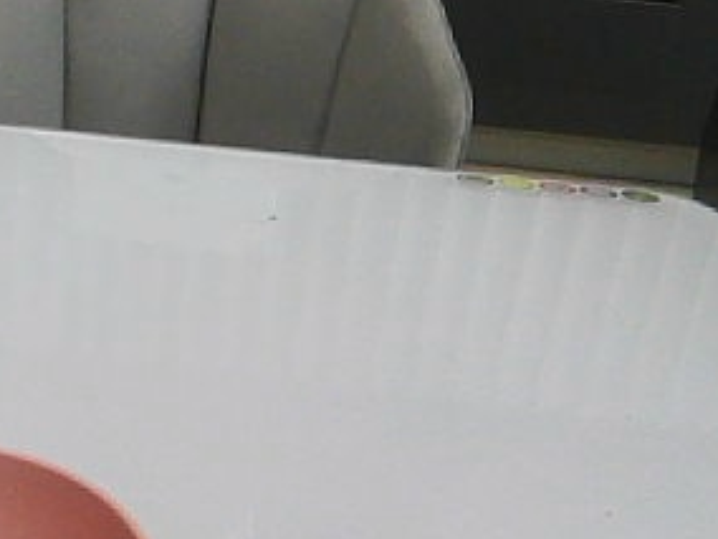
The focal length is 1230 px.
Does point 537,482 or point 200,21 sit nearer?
point 537,482

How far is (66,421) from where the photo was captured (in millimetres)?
503

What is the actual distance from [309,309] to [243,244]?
0.088 meters

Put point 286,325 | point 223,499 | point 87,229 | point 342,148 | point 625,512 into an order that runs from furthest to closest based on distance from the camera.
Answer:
1. point 342,148
2. point 87,229
3. point 286,325
4. point 625,512
5. point 223,499

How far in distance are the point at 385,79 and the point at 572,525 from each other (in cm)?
63.7

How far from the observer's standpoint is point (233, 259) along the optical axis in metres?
0.687

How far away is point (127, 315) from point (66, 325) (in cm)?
3.4

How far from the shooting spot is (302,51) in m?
1.119

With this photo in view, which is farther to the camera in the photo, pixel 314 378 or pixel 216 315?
pixel 216 315

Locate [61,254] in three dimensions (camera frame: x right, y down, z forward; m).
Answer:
(-0.161, -0.009, 0.661)

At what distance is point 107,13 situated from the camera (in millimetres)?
1113

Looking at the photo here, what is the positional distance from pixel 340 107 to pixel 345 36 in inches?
2.45

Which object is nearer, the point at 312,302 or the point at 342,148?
the point at 312,302

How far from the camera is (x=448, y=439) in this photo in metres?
0.541

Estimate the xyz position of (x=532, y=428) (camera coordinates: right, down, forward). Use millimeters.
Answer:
(75, 70, 560)

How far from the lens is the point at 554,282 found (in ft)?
2.373

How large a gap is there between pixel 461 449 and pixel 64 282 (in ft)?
0.746

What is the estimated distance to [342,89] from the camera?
110.3cm

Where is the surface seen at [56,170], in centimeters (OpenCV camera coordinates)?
(-19.3, -6.4, 78.0)

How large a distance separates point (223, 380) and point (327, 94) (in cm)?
59.6

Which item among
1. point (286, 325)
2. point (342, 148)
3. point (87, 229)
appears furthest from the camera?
point (342, 148)

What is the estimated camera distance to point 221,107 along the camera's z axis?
3.755 feet

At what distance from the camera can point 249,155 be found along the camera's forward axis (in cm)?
86.1
